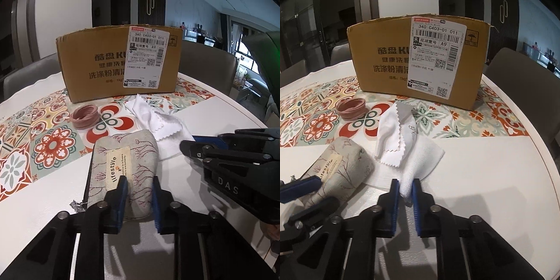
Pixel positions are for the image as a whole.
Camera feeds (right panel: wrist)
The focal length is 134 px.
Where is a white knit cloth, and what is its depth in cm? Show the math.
Pixel: (420, 159)
Endpoints: (383, 189), (427, 138)
Apparent size = √((427 - 383)² + (189 - 138)²) = 67 px
Actual size ≈ 7.4 cm
Distance from the camera = focal length · actual size / apparent size = 134 · 7.4 / 67 = 14.8 cm
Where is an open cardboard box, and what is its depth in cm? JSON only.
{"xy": [381, 64], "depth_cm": 19.0}
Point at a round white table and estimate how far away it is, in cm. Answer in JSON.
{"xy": [489, 172], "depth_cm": 12.9}
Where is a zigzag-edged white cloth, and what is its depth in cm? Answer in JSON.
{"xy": [390, 137], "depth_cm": 14.5}
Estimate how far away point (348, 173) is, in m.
0.11
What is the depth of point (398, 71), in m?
0.19
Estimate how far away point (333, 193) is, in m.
0.10
